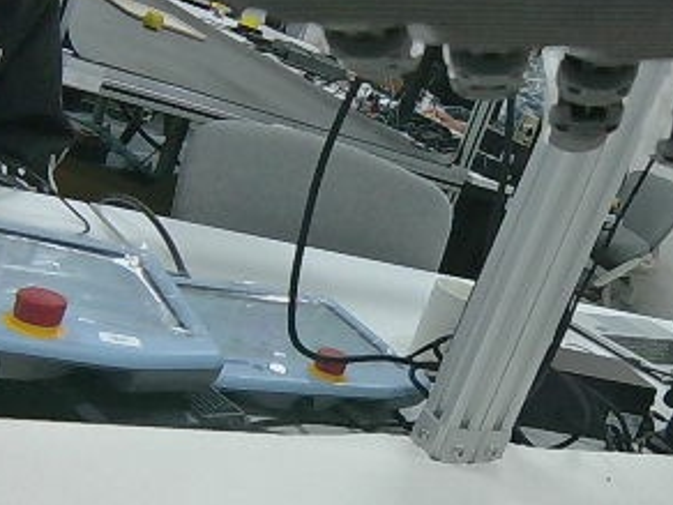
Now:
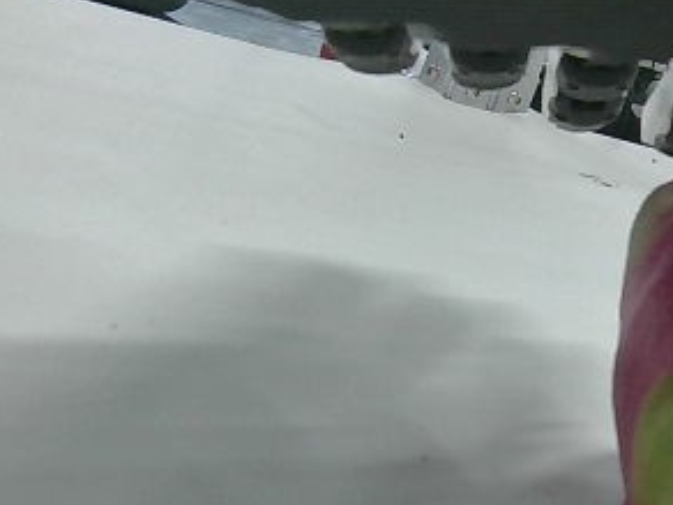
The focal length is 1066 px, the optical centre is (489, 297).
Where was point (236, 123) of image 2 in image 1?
out of view
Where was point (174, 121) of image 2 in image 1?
out of view
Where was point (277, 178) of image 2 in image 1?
out of view
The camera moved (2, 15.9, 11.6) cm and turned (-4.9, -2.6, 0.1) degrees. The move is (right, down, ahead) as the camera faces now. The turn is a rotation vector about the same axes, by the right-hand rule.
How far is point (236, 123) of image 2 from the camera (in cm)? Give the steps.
In image 1: out of view, so can't triangulate
Depth ~ 39.7 cm
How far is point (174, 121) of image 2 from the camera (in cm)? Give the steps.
In image 1: out of view, so can't triangulate
Depth ~ 36.9 cm
